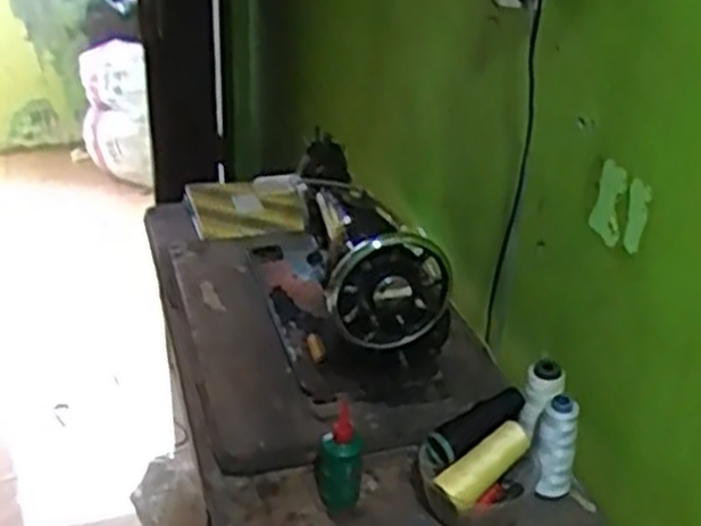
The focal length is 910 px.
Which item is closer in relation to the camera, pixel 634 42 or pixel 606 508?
pixel 634 42

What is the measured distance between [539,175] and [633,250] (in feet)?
0.52

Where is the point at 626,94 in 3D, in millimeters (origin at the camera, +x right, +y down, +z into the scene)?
(266, -162, 869)

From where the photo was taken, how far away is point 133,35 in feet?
7.99

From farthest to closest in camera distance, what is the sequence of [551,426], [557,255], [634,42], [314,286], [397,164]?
[397,164], [314,286], [557,255], [551,426], [634,42]

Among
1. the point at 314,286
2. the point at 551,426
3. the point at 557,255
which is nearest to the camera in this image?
the point at 551,426

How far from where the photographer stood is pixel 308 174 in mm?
1154

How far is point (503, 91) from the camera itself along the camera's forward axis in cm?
120.4

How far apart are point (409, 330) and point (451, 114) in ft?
1.38

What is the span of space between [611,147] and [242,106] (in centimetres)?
159.0

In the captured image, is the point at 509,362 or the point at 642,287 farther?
the point at 509,362

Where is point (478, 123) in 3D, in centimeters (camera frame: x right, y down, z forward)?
(18.3, -20.0, 129.0)

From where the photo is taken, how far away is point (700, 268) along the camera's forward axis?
825mm

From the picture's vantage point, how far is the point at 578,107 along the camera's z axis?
3.047ft

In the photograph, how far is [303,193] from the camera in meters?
1.17

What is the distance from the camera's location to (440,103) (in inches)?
51.01

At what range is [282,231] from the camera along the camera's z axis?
1386 mm

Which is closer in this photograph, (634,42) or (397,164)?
(634,42)

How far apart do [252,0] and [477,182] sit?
1028 mm

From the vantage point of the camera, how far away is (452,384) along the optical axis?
43.27 inches

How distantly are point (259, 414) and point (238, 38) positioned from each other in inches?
56.55

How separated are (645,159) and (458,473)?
358 millimetres

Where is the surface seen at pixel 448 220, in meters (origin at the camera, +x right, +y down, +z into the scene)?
(0.145, -0.062, 1.345)
